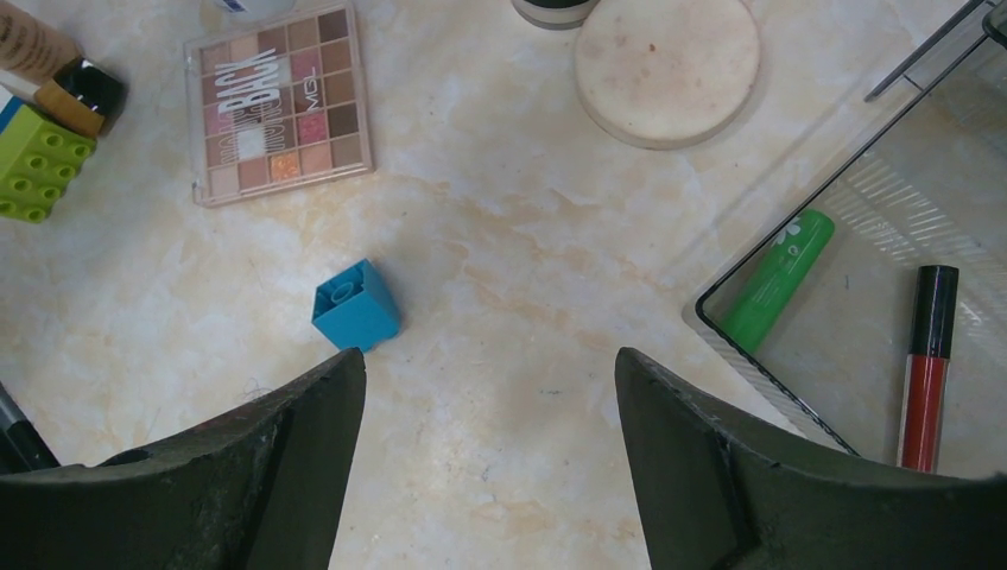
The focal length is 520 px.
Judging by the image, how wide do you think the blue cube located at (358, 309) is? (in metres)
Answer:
roughly 0.038 m
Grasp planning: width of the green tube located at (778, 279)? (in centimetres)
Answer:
roughly 1.8 cm
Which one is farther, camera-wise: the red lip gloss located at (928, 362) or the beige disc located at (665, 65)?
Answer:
the beige disc
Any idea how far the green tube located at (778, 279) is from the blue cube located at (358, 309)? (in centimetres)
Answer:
roughly 18.9 cm
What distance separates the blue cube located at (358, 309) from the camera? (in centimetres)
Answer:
roughly 24.4 cm
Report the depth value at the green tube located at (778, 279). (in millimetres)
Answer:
roughly 219 mm
